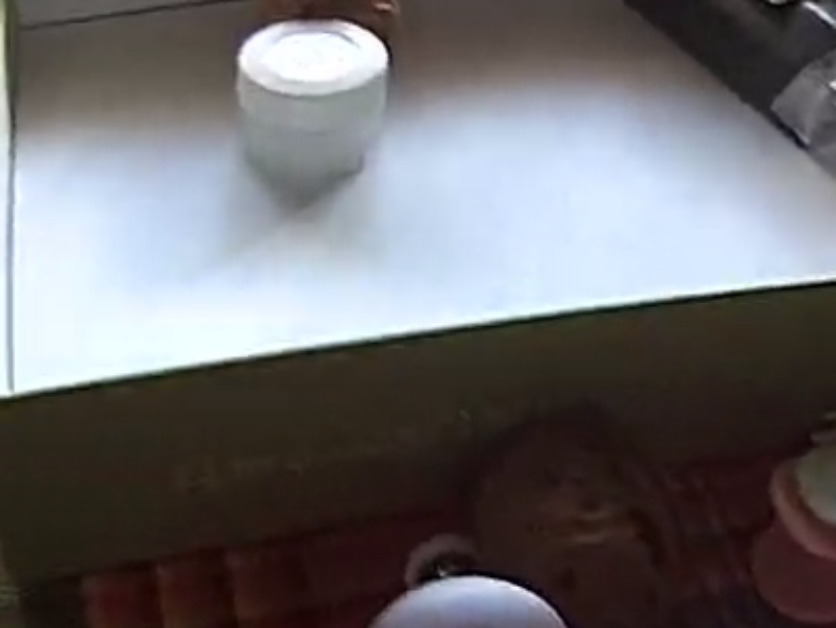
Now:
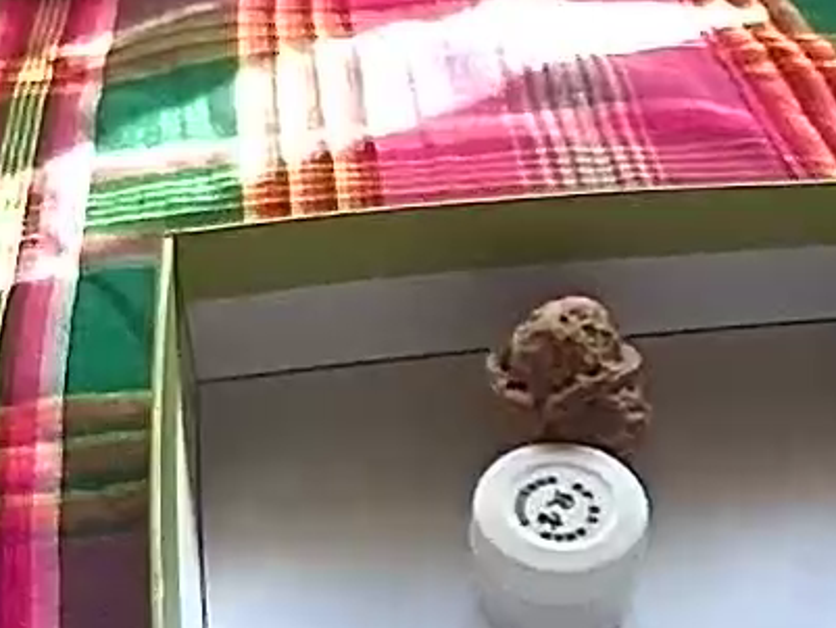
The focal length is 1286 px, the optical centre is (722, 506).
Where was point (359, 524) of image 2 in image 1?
[153, 114]
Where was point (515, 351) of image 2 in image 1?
out of view
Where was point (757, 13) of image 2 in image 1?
out of view
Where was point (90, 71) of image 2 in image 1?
out of view
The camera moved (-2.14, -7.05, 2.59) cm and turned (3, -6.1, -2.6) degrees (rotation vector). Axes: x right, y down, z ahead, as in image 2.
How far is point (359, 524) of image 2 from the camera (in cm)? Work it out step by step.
Match in image 1: (153, 114)
Lens distortion: too large to triangulate
Depth by eye: about 20.7 cm
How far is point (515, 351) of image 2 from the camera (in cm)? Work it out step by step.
Match in image 1: out of view, so can't triangulate
Depth by eye: about 20.3 cm
